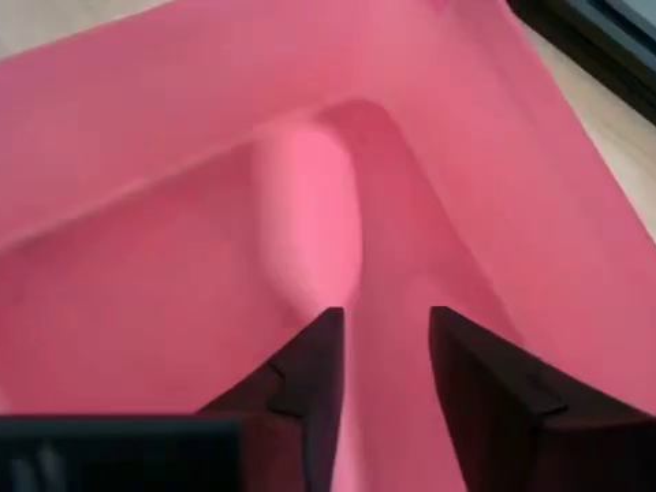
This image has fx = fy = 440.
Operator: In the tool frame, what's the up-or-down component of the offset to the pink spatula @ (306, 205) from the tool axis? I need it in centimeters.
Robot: 1.4 cm up.
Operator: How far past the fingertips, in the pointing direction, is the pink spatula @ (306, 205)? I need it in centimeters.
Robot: 5.9 cm.
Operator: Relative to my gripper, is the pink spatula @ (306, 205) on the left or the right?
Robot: Left.
